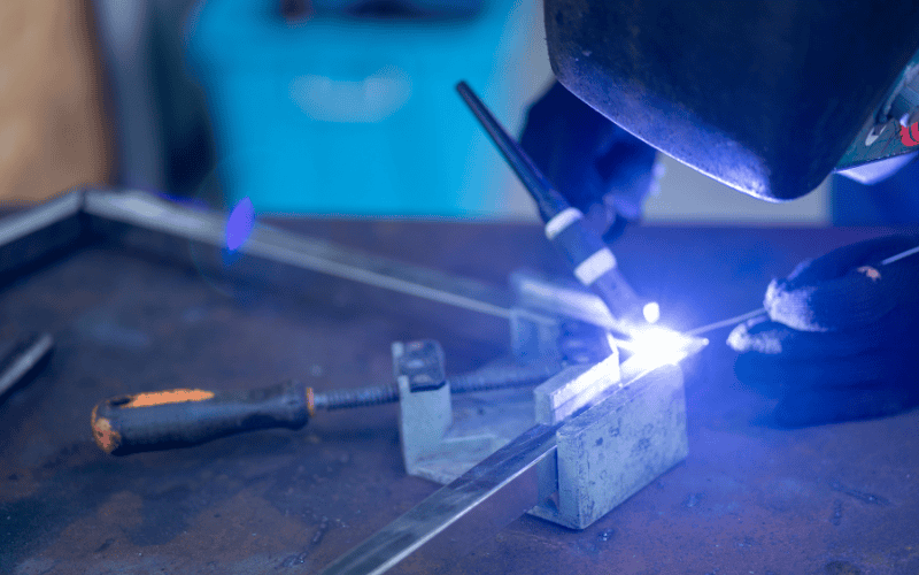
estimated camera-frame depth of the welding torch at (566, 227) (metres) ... 0.587
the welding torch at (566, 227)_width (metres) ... 0.022
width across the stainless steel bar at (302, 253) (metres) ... 0.020
